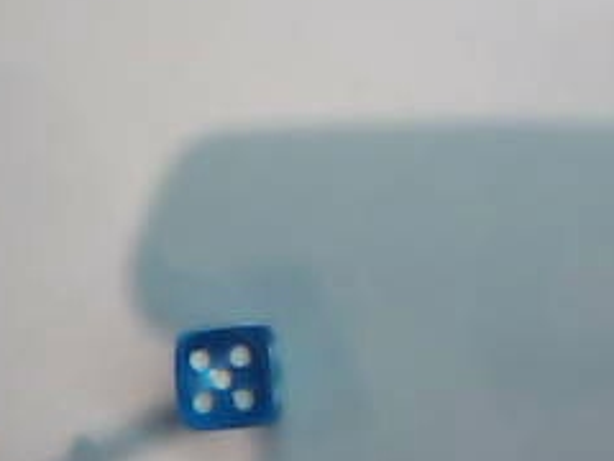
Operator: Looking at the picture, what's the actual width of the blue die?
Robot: approximately 0.011 metres
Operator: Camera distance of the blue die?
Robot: approximately 0.136 metres
